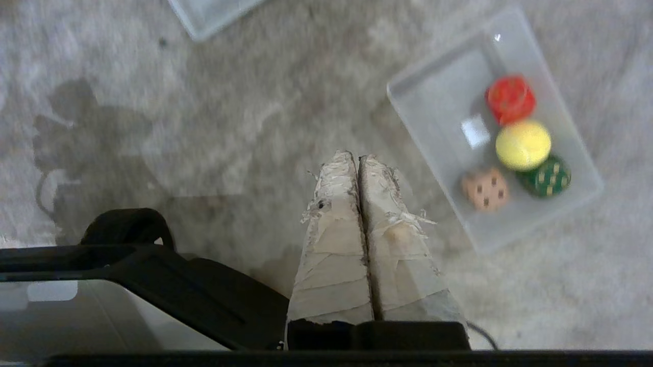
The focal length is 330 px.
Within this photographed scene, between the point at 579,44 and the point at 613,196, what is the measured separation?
23.4 centimetres

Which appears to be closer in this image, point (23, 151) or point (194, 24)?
point (194, 24)

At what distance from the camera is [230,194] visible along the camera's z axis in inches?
20.71

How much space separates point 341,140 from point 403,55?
0.493 ft

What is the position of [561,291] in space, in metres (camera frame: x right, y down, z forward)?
(0.384, 0.174, 0.536)

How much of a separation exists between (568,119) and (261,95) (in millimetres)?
410

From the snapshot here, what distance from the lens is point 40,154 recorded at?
0.530 meters

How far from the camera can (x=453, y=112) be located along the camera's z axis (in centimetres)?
47.9

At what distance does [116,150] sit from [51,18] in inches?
8.17

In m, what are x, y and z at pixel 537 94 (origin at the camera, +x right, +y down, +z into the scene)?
(0.271, -0.119, 0.424)

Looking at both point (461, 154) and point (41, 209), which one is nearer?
point (461, 154)

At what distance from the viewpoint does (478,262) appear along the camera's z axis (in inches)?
20.90

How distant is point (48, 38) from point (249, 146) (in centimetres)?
33.8

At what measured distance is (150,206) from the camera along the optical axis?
53.9 centimetres

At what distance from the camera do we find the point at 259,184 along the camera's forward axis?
1.705 feet

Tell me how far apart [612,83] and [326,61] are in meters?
0.406

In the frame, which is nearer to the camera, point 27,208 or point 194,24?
point 194,24

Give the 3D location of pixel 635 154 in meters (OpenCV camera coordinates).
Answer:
(0.453, -0.047, 0.481)

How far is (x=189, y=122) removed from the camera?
0.503 meters

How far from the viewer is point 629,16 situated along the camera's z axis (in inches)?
17.35

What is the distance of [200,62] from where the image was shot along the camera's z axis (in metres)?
0.483
